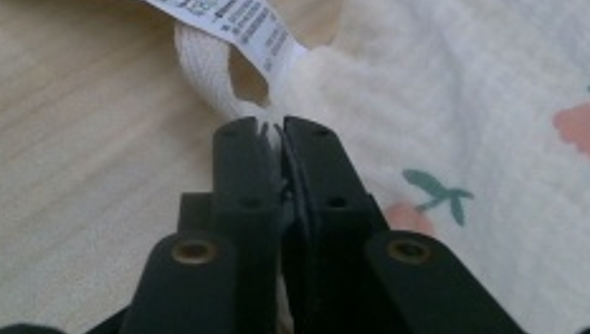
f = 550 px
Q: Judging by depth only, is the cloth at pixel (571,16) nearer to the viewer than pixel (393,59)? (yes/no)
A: no
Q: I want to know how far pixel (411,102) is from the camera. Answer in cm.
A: 11.8 cm
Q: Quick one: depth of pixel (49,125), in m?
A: 0.108 m
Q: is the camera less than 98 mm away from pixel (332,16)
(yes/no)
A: no
